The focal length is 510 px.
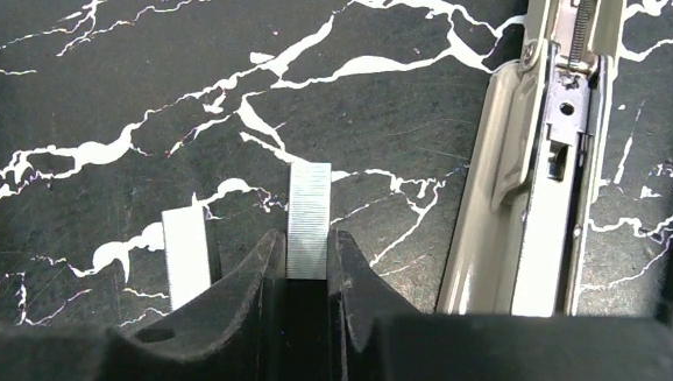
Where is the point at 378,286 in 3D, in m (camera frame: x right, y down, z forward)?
(0.008, 0.019, 0.099)

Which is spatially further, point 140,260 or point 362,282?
point 140,260

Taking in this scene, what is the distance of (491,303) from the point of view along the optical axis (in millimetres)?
147

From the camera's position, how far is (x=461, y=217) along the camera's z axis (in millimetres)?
154

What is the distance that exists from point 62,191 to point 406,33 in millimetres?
124

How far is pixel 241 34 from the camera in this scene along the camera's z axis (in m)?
0.171

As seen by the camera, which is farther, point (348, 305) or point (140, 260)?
point (140, 260)

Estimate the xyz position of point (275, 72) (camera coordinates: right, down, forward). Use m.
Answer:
(-0.020, -0.039, 0.168)

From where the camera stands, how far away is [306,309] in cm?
15.0

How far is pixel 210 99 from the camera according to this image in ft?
0.541

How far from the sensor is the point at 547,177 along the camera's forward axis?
13.5 cm

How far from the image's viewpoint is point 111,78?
0.545 feet

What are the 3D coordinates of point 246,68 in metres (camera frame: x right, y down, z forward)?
(-0.030, -0.041, 0.168)

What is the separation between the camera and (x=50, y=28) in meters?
0.170

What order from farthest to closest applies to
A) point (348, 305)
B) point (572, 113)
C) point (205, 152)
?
point (205, 152)
point (572, 113)
point (348, 305)

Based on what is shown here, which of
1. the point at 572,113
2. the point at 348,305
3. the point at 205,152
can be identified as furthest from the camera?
the point at 205,152

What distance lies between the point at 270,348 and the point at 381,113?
90 mm

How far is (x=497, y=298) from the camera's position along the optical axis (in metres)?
0.143

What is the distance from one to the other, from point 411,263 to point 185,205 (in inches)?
2.83

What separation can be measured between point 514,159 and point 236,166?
8.3cm

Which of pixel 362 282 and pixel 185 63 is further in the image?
pixel 185 63

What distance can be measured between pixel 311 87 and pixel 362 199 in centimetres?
4.1

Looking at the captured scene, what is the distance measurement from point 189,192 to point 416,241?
72 millimetres
